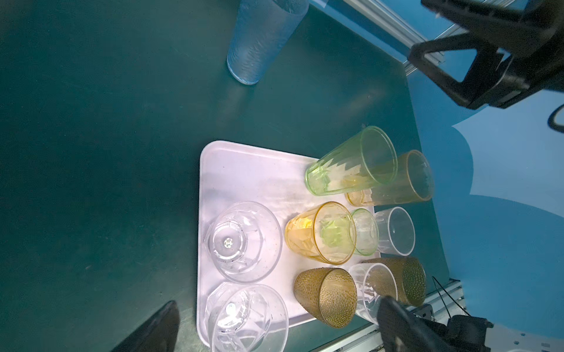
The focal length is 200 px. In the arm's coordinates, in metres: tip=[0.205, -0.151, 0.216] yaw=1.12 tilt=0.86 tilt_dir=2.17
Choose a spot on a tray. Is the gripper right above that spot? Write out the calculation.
Tray: at (243, 172)
Spot straight below the gripper: (199, 269)
Gap right in the image ≈ 0.054 m
Gap up in the image ≈ 0.134 m
Image right, in the arm's axes = (cos(yaw), sin(yaw)) = (cos(1.12), sin(1.12)) = (0.436, 0.900)
Image up, in the arm's axes = (-sin(yaw), cos(yaw)) = (-0.900, 0.436)
Move = gap right × image right + gap up × image up = 0.054 × (0.436, 0.900) + 0.134 × (-0.900, 0.436) = (-0.097, 0.107) m
Goal = tip + move = (0.205, -0.151) + (-0.097, 0.107) = (0.108, -0.044) m
Length of the move = √((-0.097)² + 0.107²) = 0.144 m
Lined up (within 0.02 m)? 0.144 ≥ 0.02, so no
